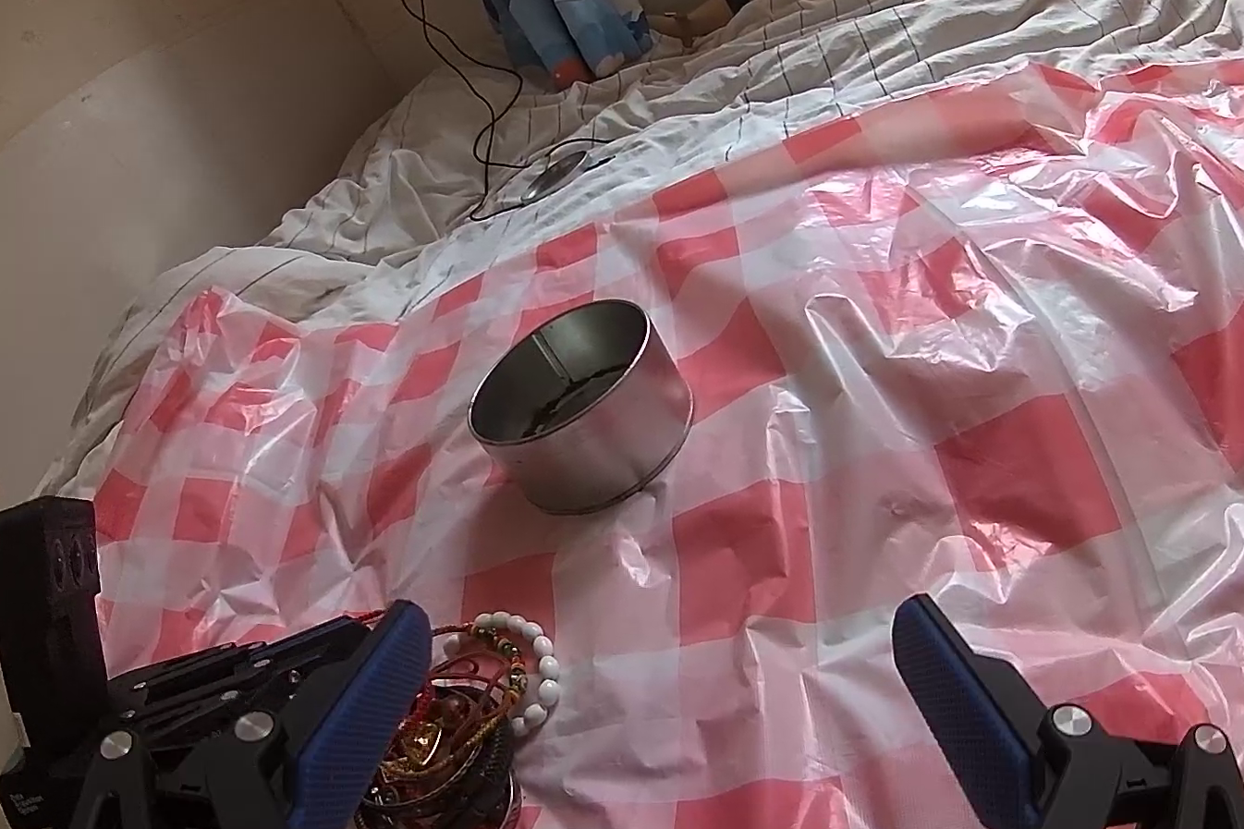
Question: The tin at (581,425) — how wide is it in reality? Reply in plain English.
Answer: The tin at (581,425) has a width of 0.089 meters.

